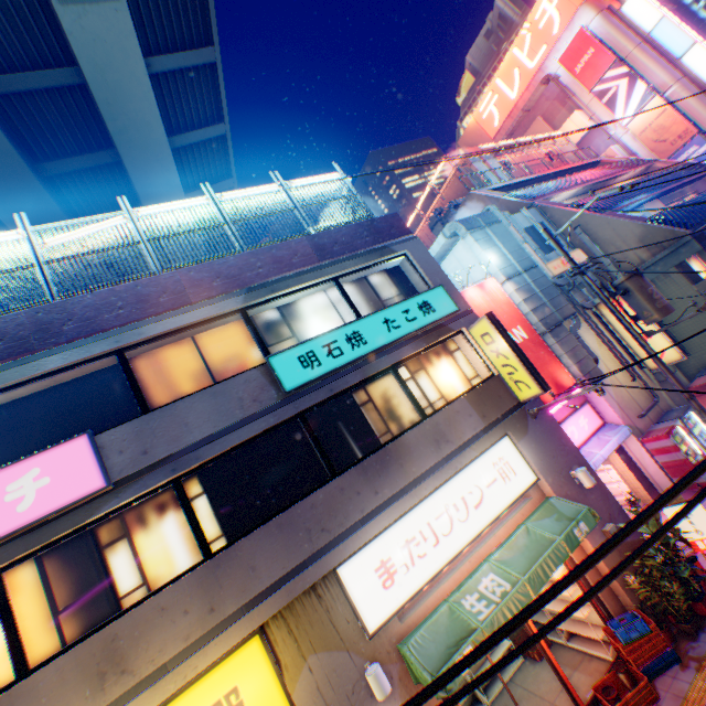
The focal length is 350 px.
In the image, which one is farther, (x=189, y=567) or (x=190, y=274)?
(x=190, y=274)

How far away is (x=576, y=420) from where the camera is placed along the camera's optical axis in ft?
42.5

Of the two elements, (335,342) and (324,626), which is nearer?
(324,626)

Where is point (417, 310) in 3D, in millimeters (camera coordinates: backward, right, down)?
(-10031, 1834, -1207)

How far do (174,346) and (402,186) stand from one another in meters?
72.4

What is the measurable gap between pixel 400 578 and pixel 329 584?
1453 mm

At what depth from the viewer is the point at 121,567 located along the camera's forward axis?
20.9 ft

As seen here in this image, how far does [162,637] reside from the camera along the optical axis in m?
5.67

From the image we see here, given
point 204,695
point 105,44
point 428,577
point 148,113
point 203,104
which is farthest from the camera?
point 203,104

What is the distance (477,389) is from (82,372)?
9.34 m

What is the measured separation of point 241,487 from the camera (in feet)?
24.6

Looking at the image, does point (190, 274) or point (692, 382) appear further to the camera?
point (692, 382)

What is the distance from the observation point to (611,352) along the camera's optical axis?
14258 millimetres

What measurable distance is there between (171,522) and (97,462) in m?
1.78

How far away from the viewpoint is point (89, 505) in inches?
241

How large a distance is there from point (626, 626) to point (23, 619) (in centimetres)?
1123

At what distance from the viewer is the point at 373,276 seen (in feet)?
36.2

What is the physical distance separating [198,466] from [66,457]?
84.8 inches

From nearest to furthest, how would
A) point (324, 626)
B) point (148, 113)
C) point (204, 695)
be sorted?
point (204, 695) < point (324, 626) < point (148, 113)

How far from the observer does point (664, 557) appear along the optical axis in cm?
790

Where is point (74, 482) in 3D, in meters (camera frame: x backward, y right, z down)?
(-6.09, -4.80, 2.23)

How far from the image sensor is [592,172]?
82.8 ft

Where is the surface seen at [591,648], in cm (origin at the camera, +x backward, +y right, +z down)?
(-861, 582, 720)
